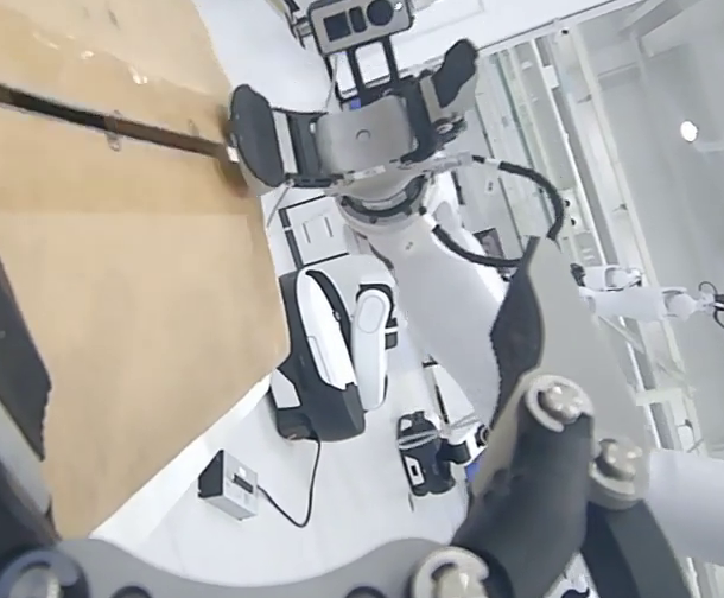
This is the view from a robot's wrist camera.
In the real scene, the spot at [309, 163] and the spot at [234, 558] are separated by 1765 mm, point to point.
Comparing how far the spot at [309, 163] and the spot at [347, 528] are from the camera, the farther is the spot at [347, 528].
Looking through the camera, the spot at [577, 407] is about 89 mm away.
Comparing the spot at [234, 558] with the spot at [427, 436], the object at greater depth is the spot at [427, 436].
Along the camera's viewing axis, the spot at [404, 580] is 69 mm out.
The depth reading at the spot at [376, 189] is 371 mm.
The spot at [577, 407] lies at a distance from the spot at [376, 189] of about 296 mm.
